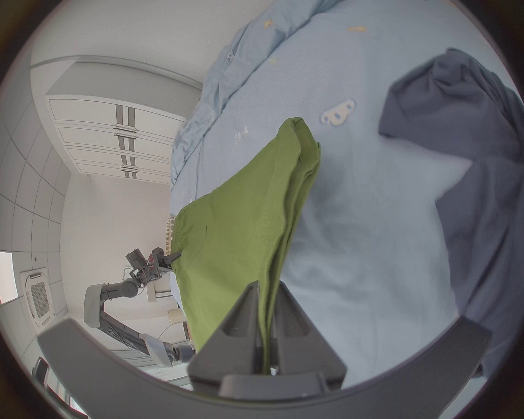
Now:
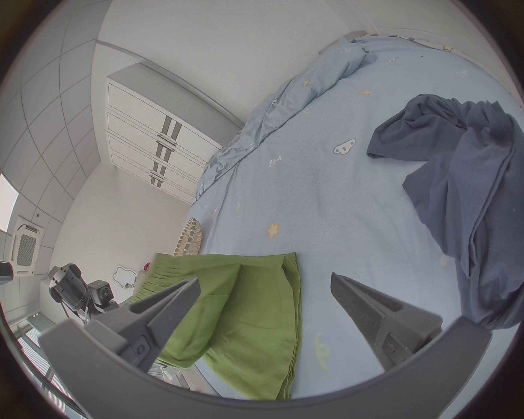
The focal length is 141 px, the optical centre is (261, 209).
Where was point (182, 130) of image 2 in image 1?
[137, 114]
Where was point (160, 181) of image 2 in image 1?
[133, 172]
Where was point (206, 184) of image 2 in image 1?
[177, 167]
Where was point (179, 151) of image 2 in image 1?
[142, 136]
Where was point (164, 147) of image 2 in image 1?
[125, 138]
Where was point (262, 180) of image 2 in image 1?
[229, 163]
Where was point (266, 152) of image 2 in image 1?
[229, 122]
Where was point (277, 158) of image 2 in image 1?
[243, 130]
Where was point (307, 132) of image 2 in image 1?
[278, 89]
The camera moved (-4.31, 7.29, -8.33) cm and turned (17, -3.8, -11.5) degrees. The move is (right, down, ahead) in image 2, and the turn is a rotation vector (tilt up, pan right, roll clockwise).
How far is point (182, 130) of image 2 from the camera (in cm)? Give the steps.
Match in image 1: (137, 114)
Lens distortion: too large to triangulate
Depth by eye ≈ 117.8 cm
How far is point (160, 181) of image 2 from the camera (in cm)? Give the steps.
Match in image 1: (133, 172)
Lens distortion: too large to triangulate
Depth by eye ≈ 194.2 cm
